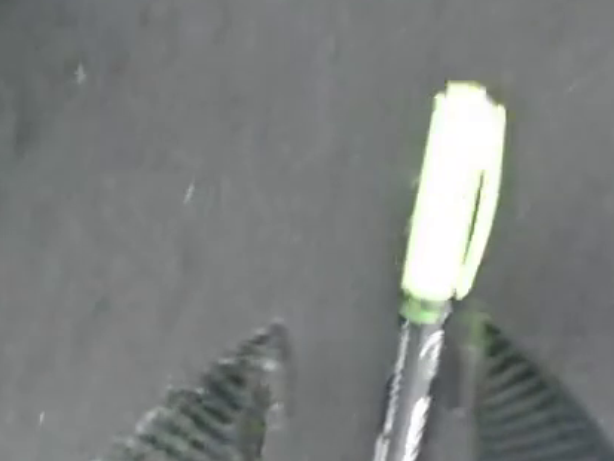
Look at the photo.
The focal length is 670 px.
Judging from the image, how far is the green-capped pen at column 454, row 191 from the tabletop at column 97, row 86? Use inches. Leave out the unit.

3.1

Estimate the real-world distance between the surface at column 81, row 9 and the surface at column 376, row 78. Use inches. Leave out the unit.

2.4

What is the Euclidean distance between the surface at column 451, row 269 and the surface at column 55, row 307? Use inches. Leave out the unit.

3.6

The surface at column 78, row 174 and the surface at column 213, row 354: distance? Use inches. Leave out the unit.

2.0

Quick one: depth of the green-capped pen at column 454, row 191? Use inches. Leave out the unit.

5.6

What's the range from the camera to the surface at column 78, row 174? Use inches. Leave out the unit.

5.9

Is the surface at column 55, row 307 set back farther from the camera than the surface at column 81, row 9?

Yes

